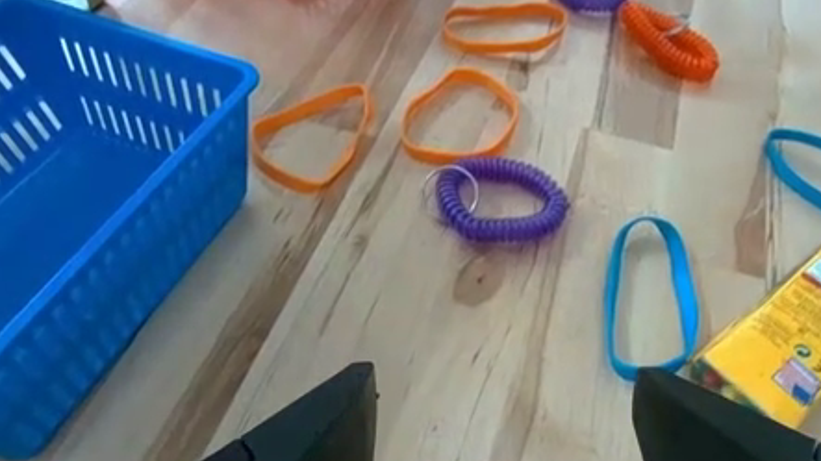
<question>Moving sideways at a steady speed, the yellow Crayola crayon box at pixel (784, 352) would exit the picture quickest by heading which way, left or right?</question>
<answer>right</answer>
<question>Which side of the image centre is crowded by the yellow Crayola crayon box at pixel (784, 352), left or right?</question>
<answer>right</answer>
